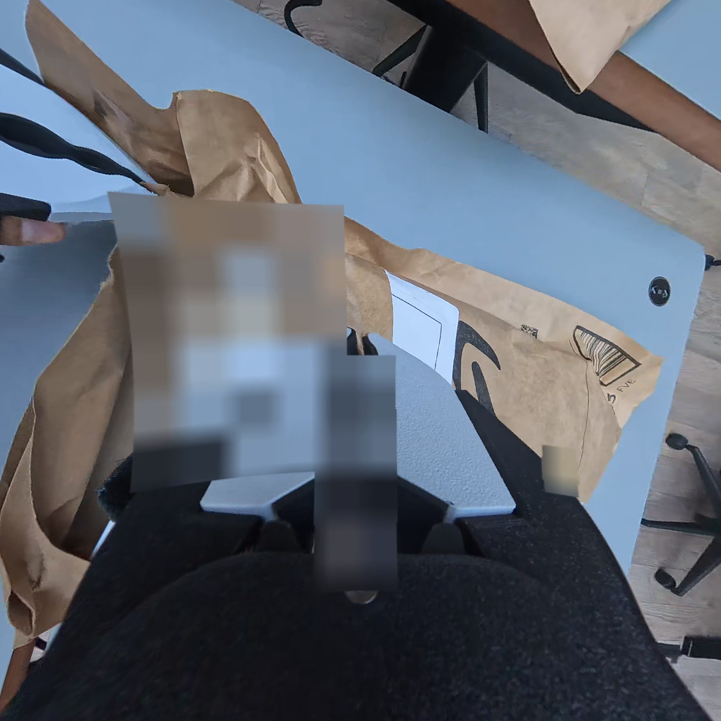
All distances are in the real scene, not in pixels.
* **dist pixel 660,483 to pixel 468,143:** 1839 millimeters
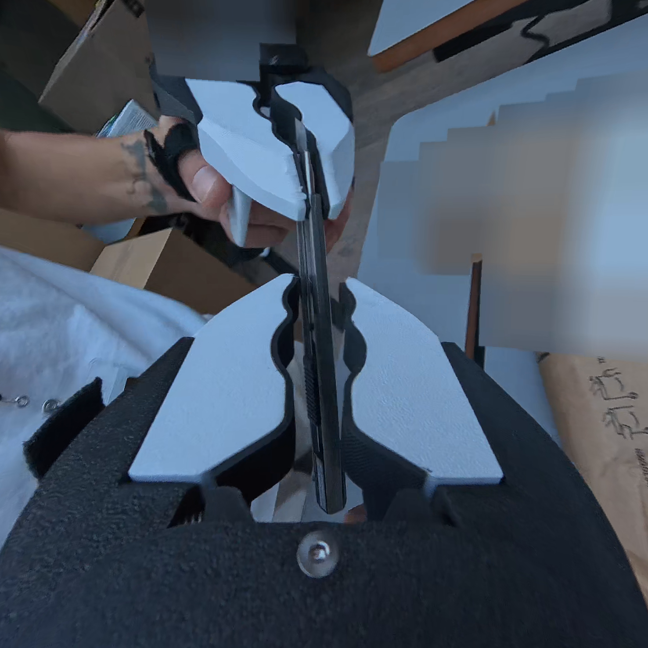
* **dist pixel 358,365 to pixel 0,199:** 398 millimeters
